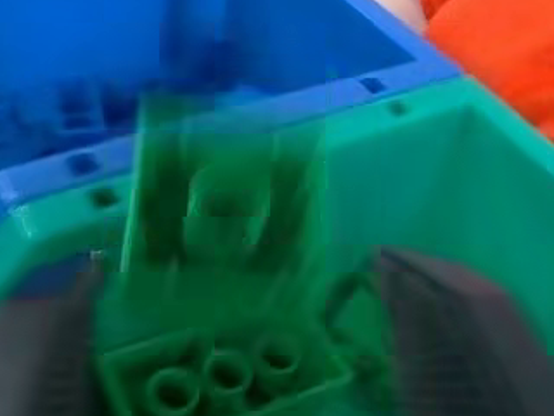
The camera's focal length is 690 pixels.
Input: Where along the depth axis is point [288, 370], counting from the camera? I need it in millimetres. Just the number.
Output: 169
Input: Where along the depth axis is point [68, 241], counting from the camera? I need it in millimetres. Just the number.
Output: 127
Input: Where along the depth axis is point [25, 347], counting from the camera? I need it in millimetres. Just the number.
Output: 68
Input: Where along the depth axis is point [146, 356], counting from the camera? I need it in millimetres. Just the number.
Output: 162
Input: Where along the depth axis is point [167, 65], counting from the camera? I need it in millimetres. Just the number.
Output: 264
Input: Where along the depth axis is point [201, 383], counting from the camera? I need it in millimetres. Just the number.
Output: 160
